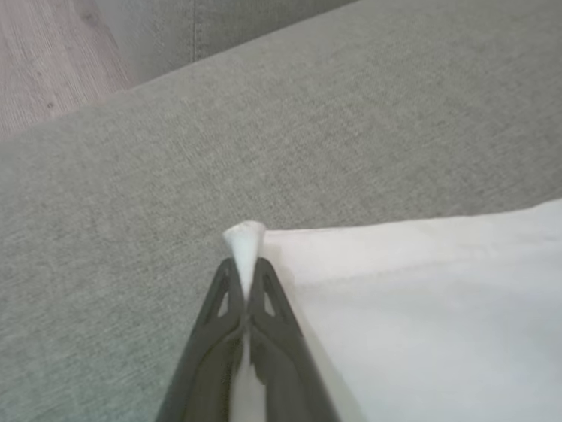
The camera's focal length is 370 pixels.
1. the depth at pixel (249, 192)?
Approx. 12.7 cm
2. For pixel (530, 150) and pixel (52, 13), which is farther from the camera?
Pixel (52, 13)
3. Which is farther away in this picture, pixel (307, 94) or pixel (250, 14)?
Pixel (250, 14)
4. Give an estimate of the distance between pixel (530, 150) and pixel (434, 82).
Approx. 4.3 cm
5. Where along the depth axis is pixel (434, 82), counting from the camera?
Approx. 15.3 cm
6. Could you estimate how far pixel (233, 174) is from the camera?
Approx. 13.1 cm
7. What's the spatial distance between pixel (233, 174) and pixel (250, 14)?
Approx. 19.3 cm
